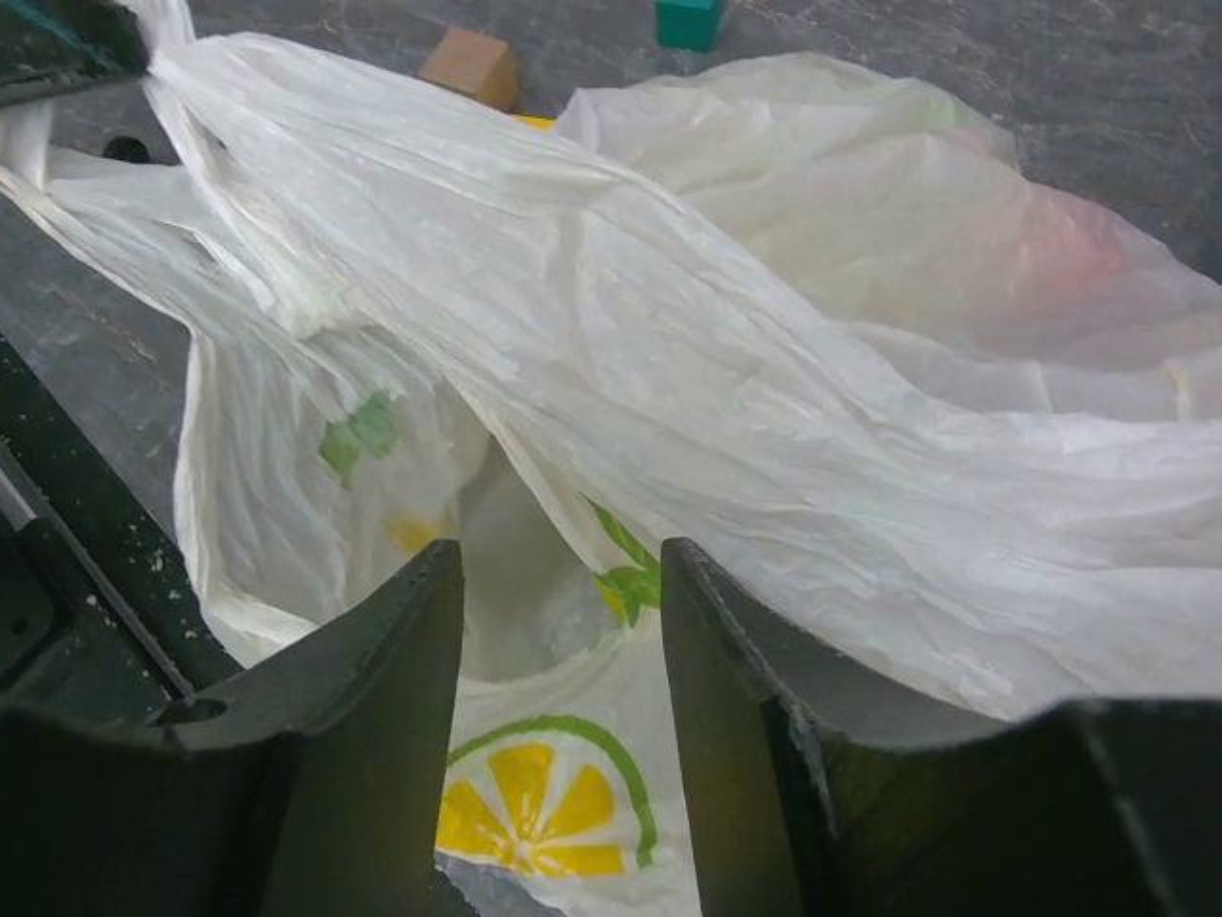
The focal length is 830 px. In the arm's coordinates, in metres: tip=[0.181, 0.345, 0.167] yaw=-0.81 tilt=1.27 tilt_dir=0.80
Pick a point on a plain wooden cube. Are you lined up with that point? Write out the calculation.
Plain wooden cube: pixel (468, 67)
Where the gripper would land if it went straight down: (622, 674)
Error right in the picture ~ -0.059 m
Error up in the picture ~ 0.255 m
Picture right, in the arm's axes = (cos(yaw), sin(yaw)) = (cos(-0.81), sin(-0.81)) = (0.689, -0.724)
Picture up, in the arm's axes = (-sin(yaw), cos(yaw)) = (0.724, 0.689)
Move = error right * picture right + error up * picture up = -0.059 * (0.689, -0.724) + 0.255 * (0.724, 0.689) = (0.144, 0.218) m
Target = tip + move = (0.181, 0.345) + (0.144, 0.218) = (0.325, 0.563) m
Length of the move = sqrt(0.144**2 + 0.218**2) = 0.261 m
Lined up (within 0.02 m)? 0.261 >= 0.02, so no
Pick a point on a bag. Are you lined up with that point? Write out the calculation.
Bag: pixel (726, 316)
Where the gripper would land if it went straight down: (622, 674)
Error right in the picture ~ 0.033 m
Error up in the picture ~ 0.047 m
Picture right, in the arm's axes = (cos(yaw), sin(yaw)) = (cos(-0.81), sin(-0.81)) = (0.689, -0.724)
Picture up, in the arm's axes = (-sin(yaw), cos(yaw)) = (0.724, 0.689)
Move = error right * picture right + error up * picture up = 0.033 * (0.689, -0.724) + 0.047 * (0.724, 0.689) = (0.057, 0.008) m
Target = tip + move = (0.181, 0.345) + (0.057, 0.008) = (0.238, 0.353) m
Length of the move = sqrt(0.057**2 + 0.008**2) = 0.058 m
Lined up (within 0.02 m)? 0.058 >= 0.02, so no
